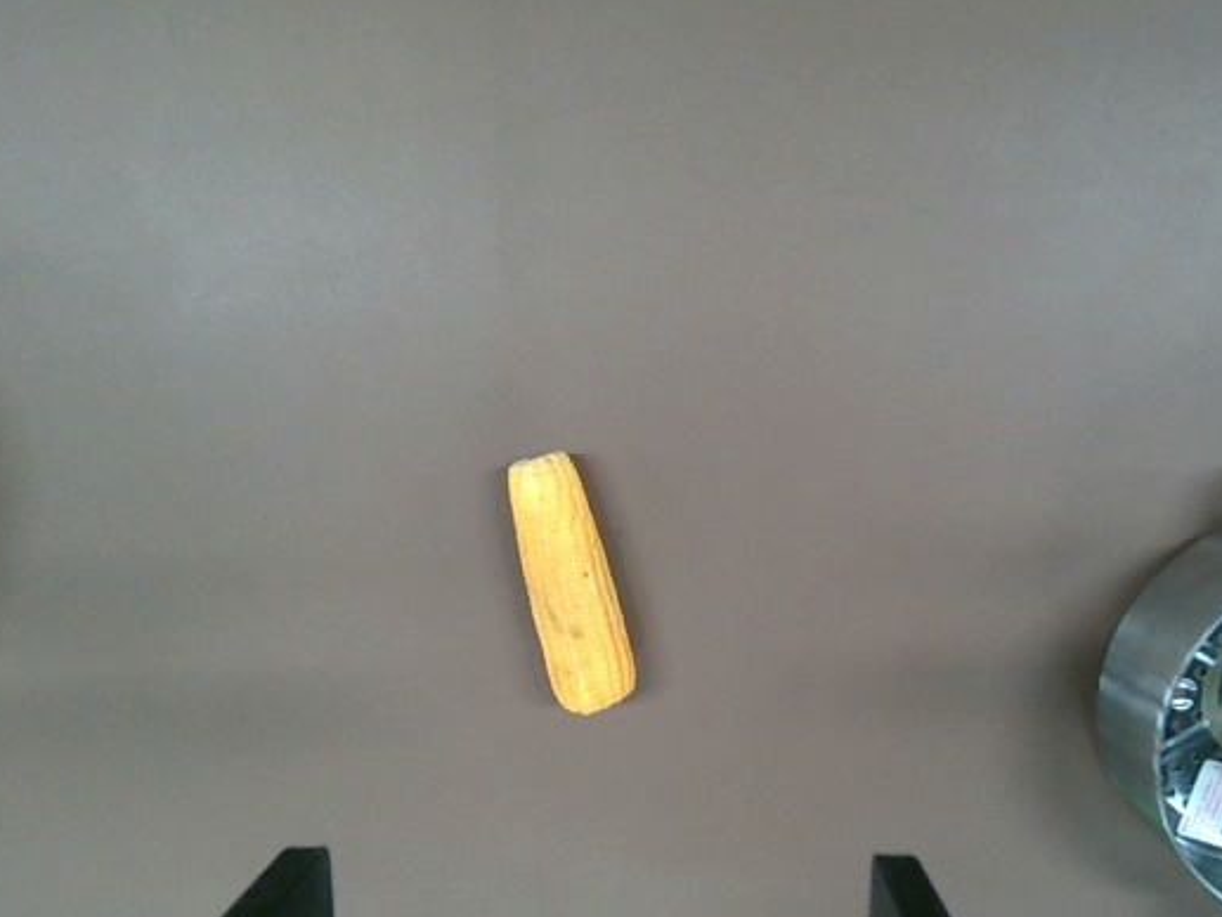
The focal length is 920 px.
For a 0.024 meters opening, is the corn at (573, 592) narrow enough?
Nope.
